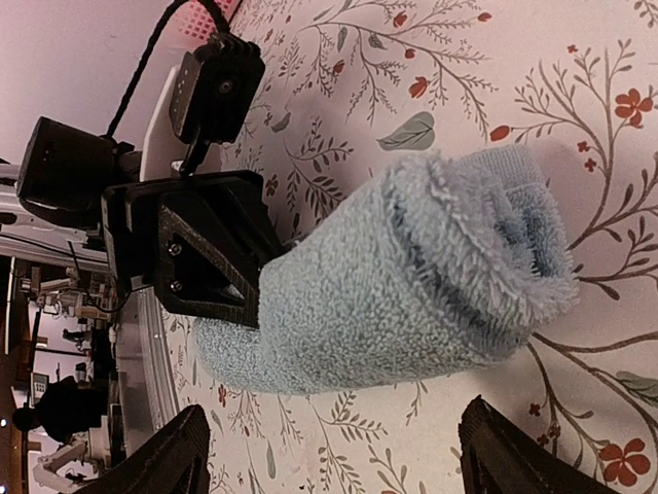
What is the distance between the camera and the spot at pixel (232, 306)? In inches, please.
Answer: 6.0
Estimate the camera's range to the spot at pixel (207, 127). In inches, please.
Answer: 6.1
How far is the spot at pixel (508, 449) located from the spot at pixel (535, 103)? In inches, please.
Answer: 4.4
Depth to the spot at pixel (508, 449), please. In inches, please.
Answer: 2.5
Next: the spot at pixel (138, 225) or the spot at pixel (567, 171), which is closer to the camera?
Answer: spot at pixel (567, 171)
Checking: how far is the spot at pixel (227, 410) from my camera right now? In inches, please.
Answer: 9.6
